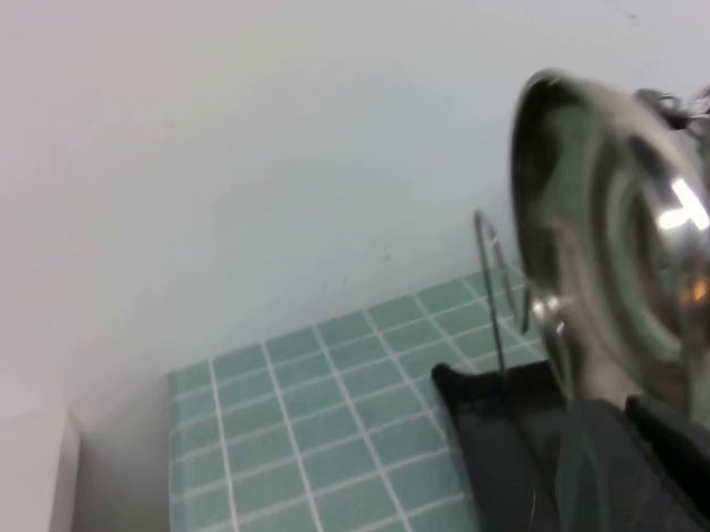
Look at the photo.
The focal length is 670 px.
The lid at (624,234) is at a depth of 0.375 meters.
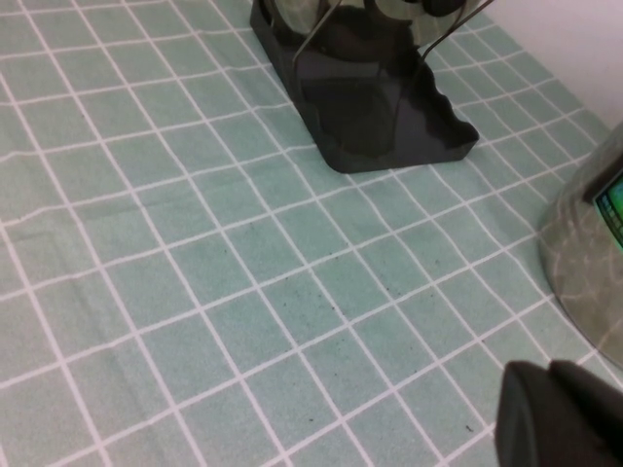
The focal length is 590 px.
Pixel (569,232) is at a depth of 0.427 meters.
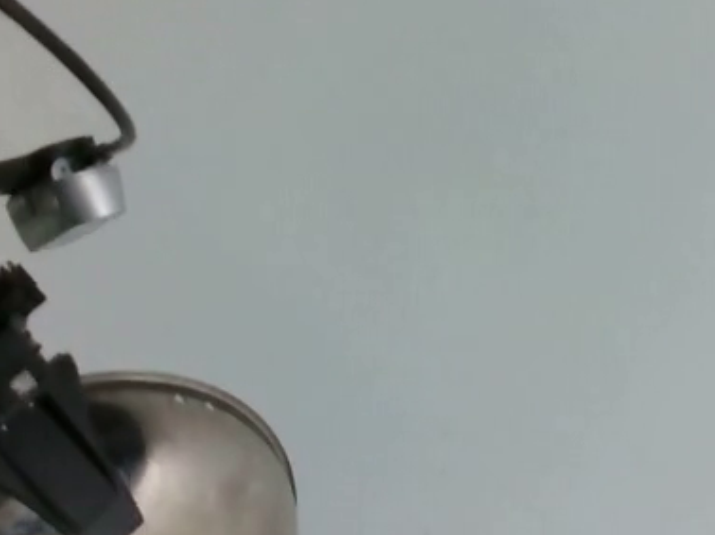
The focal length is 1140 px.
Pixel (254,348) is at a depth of 0.765 meters.
